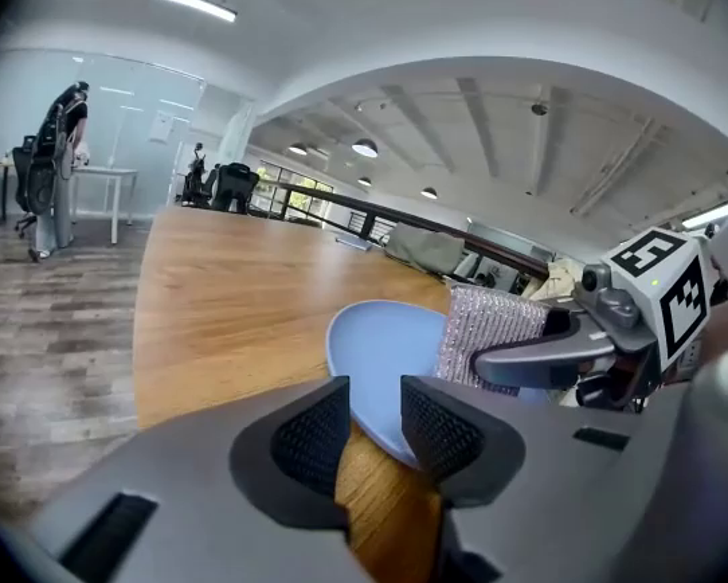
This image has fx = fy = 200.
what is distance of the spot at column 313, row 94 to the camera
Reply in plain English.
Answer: Measured from the camera, the spot at column 313, row 94 is 174.7cm away.
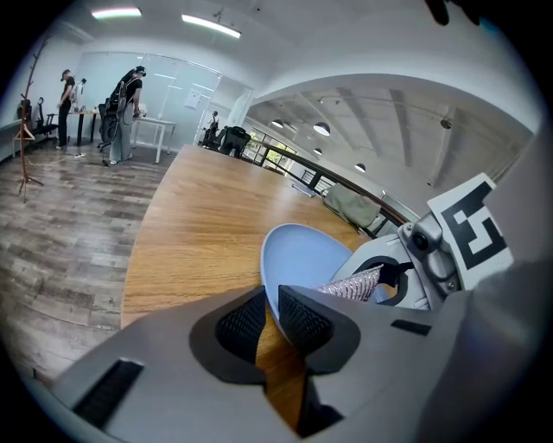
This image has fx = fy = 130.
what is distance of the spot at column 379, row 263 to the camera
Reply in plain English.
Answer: Measured from the camera, the spot at column 379, row 263 is 11.0cm away.
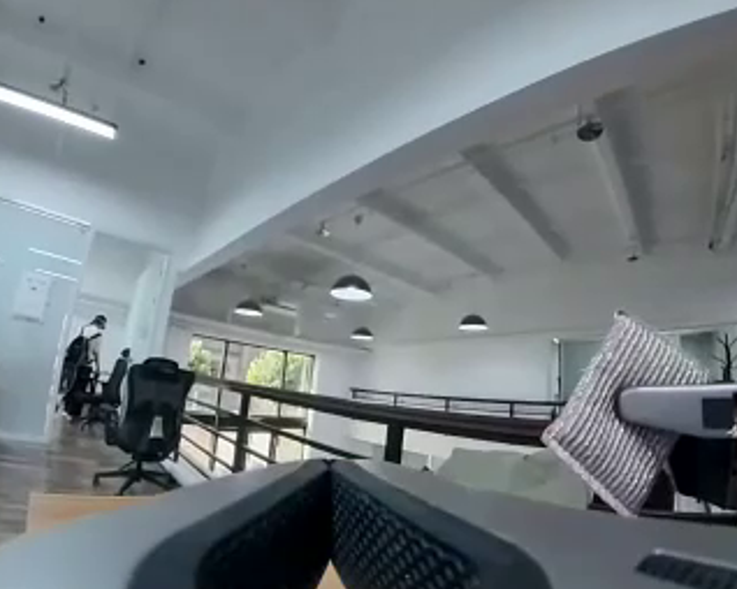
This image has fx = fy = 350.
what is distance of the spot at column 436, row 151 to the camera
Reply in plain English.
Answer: Measured from the camera, the spot at column 436, row 151 is 158.4cm away.
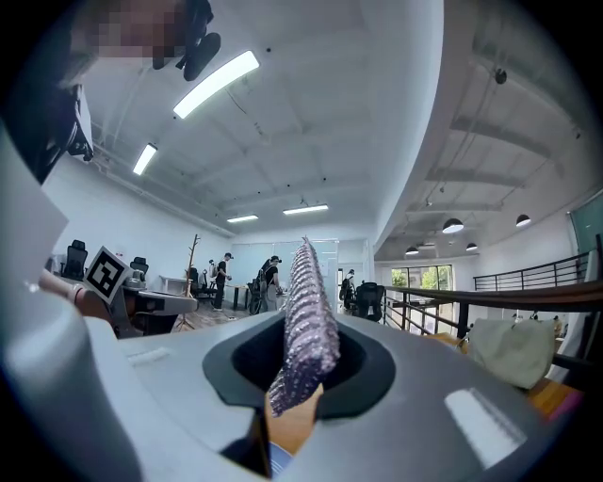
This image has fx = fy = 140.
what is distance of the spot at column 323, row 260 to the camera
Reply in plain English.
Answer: Measured from the camera, the spot at column 323, row 260 is 420.1cm away.
